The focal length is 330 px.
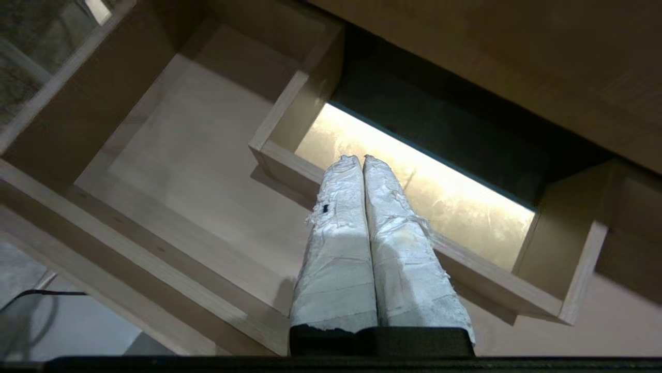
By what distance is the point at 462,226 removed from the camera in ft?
1.730

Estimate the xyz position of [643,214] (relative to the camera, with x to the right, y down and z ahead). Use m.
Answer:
(0.416, 0.033, 0.443)

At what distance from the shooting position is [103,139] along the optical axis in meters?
0.531

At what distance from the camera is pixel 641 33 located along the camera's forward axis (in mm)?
245

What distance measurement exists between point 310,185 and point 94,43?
346 millimetres

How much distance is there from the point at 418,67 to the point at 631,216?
39.2 cm

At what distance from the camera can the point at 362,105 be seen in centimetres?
58.8

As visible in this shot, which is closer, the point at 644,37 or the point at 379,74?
the point at 644,37

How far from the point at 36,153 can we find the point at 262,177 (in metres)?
0.296

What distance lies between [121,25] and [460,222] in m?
0.570

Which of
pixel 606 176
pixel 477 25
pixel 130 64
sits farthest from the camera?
pixel 130 64

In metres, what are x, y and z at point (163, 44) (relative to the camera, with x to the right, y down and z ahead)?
(-0.271, -0.234, 0.544)

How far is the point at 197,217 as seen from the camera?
504 mm

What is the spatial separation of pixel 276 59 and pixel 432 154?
12.28 inches

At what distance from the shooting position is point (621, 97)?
29.6 centimetres

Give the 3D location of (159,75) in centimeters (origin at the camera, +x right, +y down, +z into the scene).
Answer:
(-29.0, -19.2, 56.8)

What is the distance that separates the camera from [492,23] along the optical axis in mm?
299

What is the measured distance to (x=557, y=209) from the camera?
47.7 centimetres

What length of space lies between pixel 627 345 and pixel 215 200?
625 mm

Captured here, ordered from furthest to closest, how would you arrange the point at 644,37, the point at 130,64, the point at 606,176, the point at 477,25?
1. the point at 130,64
2. the point at 606,176
3. the point at 477,25
4. the point at 644,37

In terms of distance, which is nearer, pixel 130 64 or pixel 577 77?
pixel 577 77

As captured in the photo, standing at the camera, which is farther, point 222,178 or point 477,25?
point 222,178

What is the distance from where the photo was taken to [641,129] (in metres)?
0.315
